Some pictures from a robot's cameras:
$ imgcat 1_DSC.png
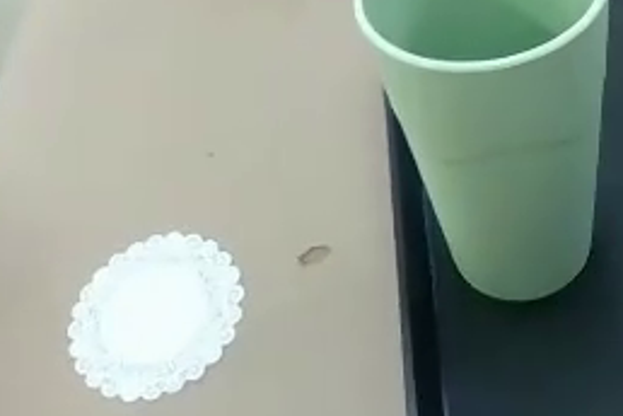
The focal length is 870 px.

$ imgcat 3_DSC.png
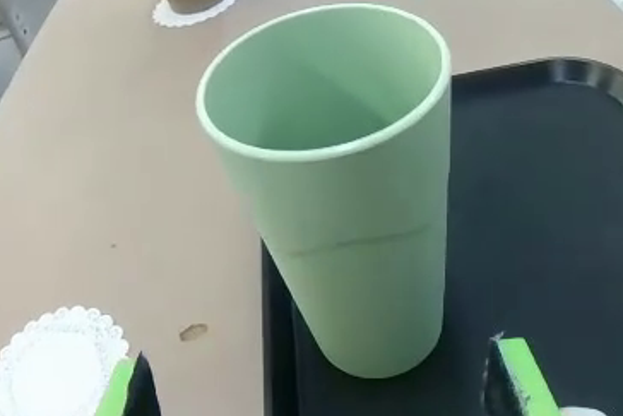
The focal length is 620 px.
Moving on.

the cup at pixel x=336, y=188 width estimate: 7.3 centimetres.
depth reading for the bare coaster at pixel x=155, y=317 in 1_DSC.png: 43.8 centimetres.
